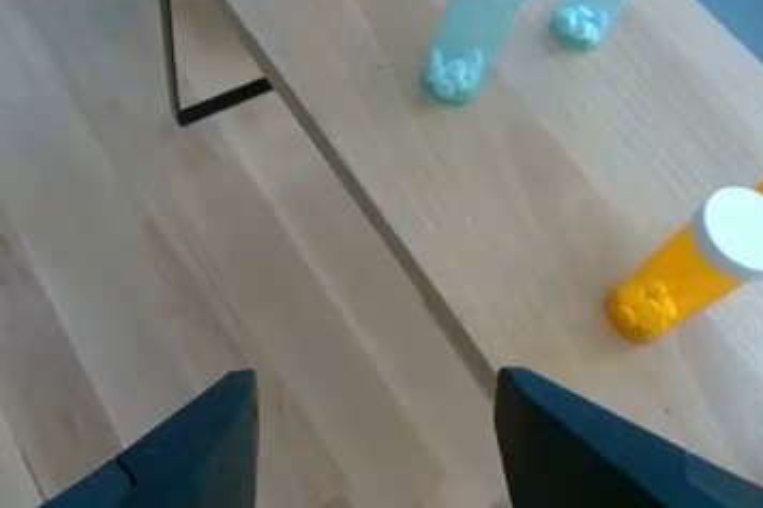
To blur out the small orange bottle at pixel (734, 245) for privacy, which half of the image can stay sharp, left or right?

left

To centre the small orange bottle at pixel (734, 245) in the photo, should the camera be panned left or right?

right

